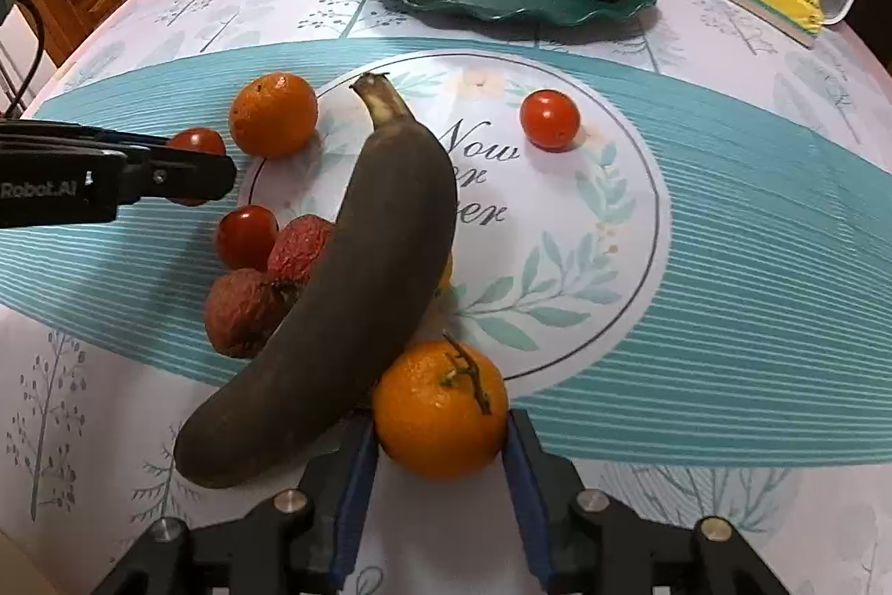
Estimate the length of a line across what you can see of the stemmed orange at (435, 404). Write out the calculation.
Physical span ~ 3.7 cm
Edges: (387, 369), (499, 452)
Apparent span = sqrt((499 - 387)**2 + (452 - 369)**2) = 139 px
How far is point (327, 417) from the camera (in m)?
0.117
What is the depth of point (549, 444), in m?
0.138
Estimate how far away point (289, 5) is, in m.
0.271
